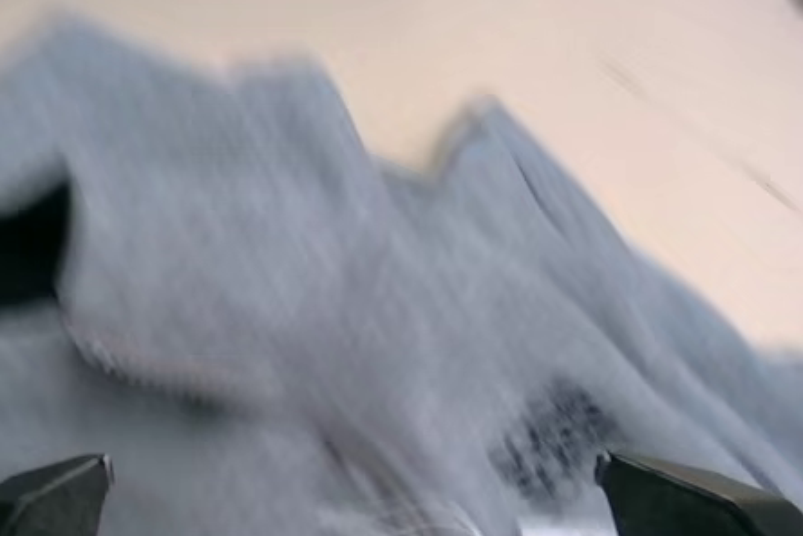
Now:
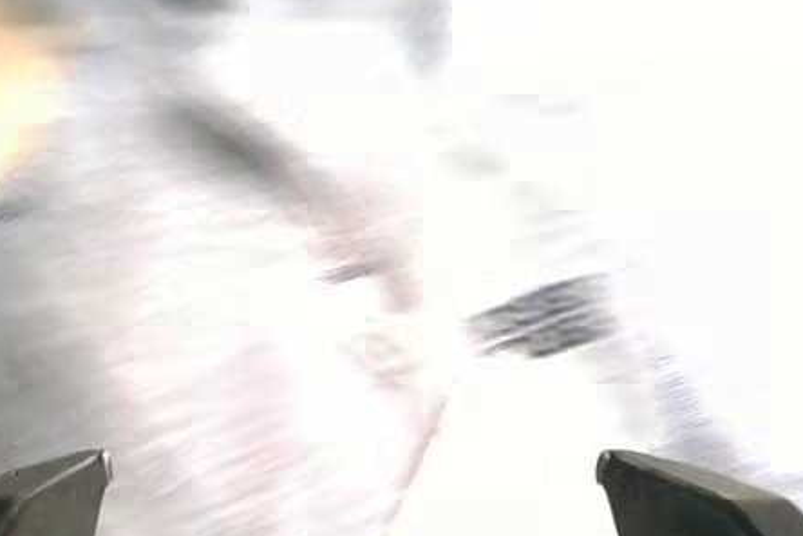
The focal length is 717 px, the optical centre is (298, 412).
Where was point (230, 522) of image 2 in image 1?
out of view
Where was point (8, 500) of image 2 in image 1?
on the gripper
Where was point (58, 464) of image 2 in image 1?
on the gripper
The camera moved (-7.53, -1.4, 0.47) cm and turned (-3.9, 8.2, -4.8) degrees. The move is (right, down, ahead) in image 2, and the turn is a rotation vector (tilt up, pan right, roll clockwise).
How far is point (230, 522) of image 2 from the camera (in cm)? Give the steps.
Match in image 1: out of view, so can't triangulate
Estimated depth ≈ 19.9 cm
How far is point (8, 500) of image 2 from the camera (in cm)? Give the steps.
Match in image 1: it moves with the camera, so can't triangulate
Estimated depth ≈ 7.4 cm
